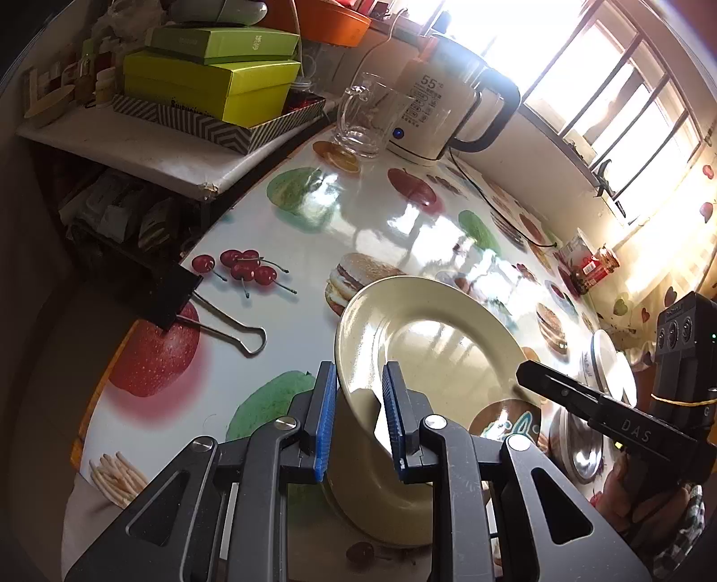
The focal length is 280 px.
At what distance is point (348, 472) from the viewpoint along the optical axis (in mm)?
138

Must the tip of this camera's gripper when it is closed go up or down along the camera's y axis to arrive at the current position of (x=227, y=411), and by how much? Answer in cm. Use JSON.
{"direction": "down", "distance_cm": 3.4}

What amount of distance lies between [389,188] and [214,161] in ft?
0.742

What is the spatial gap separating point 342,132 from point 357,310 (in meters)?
0.315

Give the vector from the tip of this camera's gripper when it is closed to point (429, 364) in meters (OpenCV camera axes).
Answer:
(0.044, 0.003, 0.025)

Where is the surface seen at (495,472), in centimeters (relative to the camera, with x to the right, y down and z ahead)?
(4.1, 5.1, 6.2)

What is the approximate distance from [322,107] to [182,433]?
0.503 m

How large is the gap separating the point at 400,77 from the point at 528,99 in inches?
15.28

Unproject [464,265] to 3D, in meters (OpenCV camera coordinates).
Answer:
(0.134, -0.044, 0.323)

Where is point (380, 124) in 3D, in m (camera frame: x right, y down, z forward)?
(0.034, -0.252, 0.334)

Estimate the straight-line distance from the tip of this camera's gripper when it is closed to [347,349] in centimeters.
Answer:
1.2

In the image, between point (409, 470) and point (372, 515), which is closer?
point (409, 470)

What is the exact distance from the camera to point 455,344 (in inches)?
6.74

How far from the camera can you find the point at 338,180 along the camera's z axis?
1.017ft

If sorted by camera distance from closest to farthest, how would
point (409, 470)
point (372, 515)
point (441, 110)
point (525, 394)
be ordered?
point (409, 470), point (372, 515), point (525, 394), point (441, 110)

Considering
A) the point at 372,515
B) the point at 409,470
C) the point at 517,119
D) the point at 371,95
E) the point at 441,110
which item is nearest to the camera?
the point at 409,470

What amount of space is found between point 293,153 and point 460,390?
1.057 ft

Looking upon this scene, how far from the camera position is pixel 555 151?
0.488m

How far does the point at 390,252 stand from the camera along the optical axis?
0.278 meters

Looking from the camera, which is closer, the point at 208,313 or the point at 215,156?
the point at 208,313

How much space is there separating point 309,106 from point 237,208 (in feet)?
0.799

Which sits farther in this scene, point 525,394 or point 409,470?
point 525,394

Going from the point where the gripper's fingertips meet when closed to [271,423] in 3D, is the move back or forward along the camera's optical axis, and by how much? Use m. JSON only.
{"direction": "back", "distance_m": 0.053}

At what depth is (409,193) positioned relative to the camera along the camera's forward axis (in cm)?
36.2

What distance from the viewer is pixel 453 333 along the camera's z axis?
17.6 centimetres

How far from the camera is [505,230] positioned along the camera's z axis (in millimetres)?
450

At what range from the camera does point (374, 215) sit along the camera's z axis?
301 millimetres
